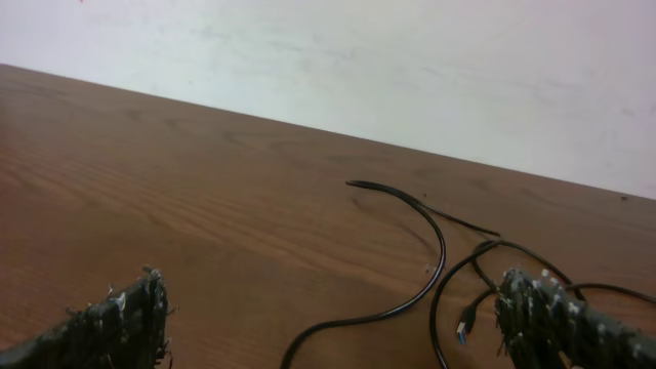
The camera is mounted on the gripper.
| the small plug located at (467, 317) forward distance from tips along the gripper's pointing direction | 14.8 centimeters |
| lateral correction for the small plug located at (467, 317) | Right |
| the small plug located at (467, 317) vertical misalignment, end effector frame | 16.1 centimeters down |
